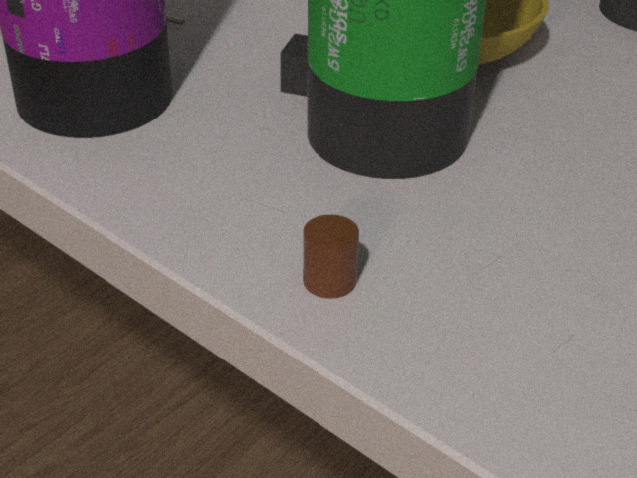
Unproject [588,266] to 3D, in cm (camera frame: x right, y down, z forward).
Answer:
(10.7, 1.1, 39.7)

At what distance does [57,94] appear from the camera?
45.2cm

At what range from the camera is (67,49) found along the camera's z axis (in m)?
0.437

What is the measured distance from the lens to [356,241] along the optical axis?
370 mm

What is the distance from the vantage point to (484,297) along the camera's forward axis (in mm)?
382

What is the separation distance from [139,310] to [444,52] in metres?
1.146

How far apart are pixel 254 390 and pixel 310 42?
986 millimetres

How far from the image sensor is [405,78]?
41.1cm

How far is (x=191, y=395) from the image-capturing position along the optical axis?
136.1 cm

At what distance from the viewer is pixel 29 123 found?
1.551 ft

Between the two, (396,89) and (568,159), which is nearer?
(396,89)

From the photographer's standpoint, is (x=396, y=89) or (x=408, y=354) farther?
(x=396, y=89)

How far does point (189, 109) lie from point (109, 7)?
0.238ft

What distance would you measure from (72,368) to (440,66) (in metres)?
1.091

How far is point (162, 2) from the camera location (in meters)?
0.461

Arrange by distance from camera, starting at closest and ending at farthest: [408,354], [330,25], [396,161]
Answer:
[408,354]
[330,25]
[396,161]

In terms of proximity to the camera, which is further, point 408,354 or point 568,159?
point 568,159

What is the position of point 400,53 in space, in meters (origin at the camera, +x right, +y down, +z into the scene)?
(0.033, -0.075, 0.404)

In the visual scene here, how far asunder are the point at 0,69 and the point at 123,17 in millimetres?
112

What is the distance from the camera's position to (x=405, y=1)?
390 millimetres

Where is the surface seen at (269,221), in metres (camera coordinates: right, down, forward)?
(-0.021, -0.007, 0.417)

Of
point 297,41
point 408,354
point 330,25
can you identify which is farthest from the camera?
point 297,41

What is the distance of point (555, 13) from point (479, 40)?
0.170 metres
